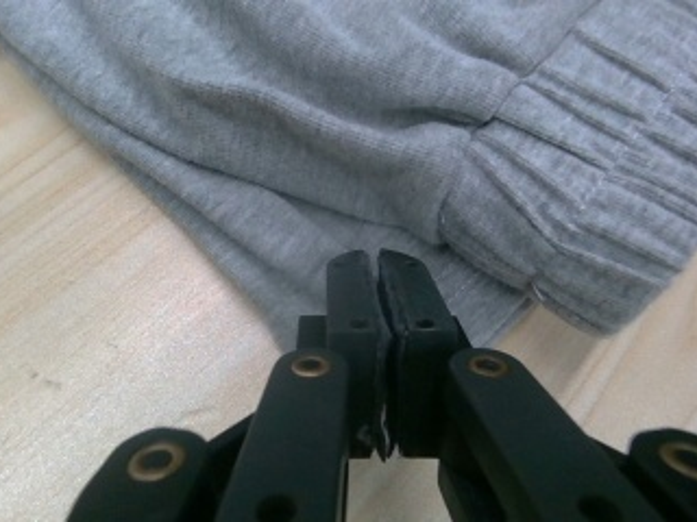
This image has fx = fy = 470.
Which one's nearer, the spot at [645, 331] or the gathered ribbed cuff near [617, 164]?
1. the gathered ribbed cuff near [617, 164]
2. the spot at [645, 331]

1

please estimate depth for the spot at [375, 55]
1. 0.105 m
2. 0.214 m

1

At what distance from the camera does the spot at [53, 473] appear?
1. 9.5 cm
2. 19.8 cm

1

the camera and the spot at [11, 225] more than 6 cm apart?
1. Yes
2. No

1

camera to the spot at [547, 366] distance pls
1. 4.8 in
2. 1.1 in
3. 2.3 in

1

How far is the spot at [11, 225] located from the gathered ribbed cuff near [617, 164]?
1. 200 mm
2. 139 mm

2

